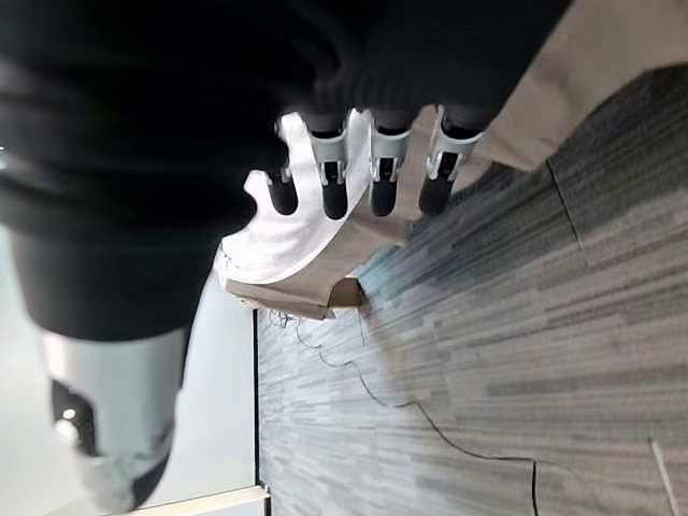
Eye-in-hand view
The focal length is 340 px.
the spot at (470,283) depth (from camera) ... 0.838 m
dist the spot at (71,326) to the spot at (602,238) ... 0.744 m
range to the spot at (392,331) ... 1.112 m
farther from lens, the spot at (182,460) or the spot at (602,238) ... The spot at (182,460)
